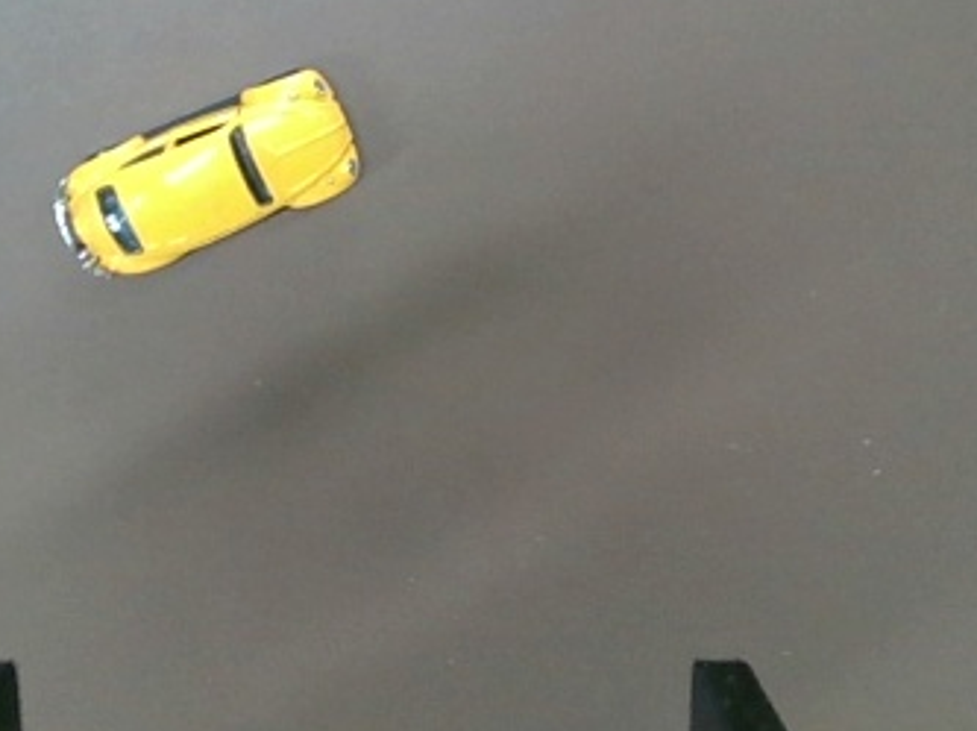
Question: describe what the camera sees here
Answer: A yellow toy car sits on a plain grey-brown surface, seen from above, with two dark gripper tips poking in at the bottom edge.

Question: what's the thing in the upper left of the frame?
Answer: a yellow toy car

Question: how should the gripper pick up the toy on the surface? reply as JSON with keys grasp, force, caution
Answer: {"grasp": "from above, jaws closing across the body on its two long sides", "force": "light to moderate", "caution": "it may roll if nudged, so centre the jaws before closing"}

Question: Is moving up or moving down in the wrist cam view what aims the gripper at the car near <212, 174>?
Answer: up

